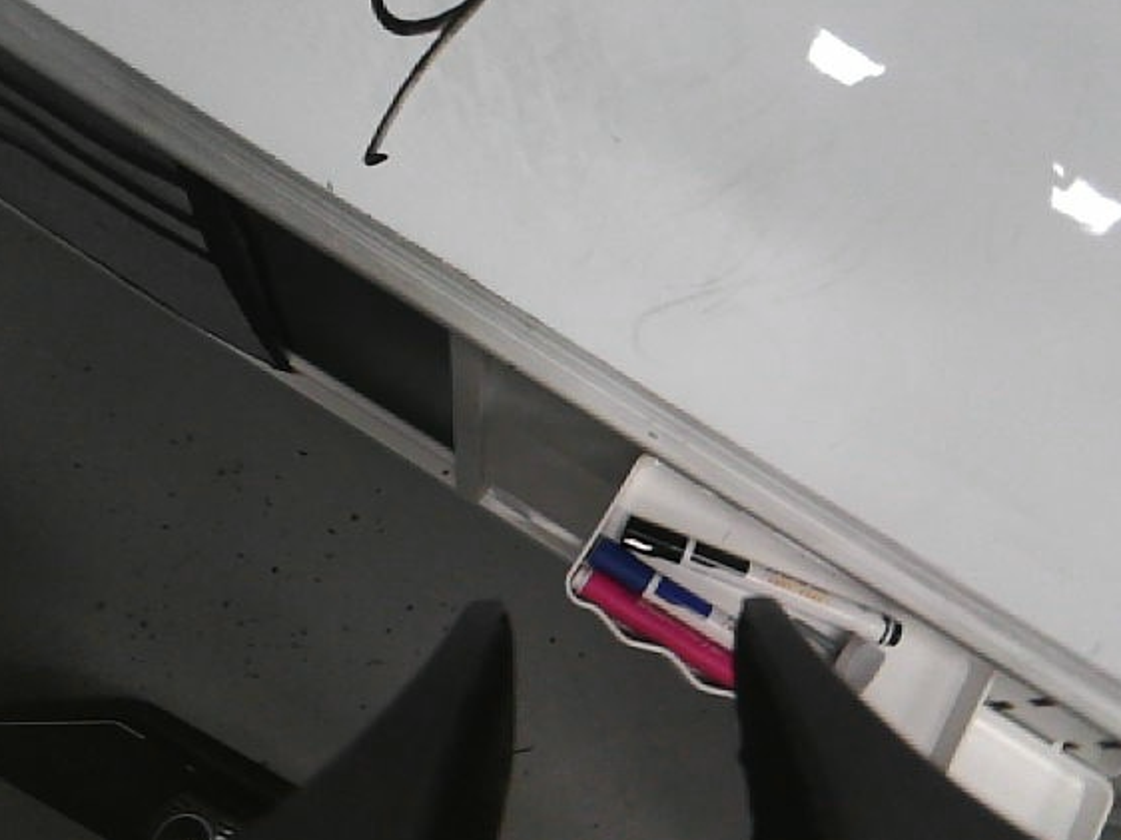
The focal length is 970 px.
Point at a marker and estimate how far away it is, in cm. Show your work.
Position in the image: (647, 537)
Endpoints: (626, 530), (901, 636)
Apparent span = sqrt((901 - 626)^2 + (636 - 530)^2) = 295 px
Real span ≈ 14.4 cm
Distance = focal length * real span / apparent span = 970 * 14.4 / 295 = 47.3 cm
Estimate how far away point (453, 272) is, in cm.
33.8
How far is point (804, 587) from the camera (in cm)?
47.9
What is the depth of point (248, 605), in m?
1.08
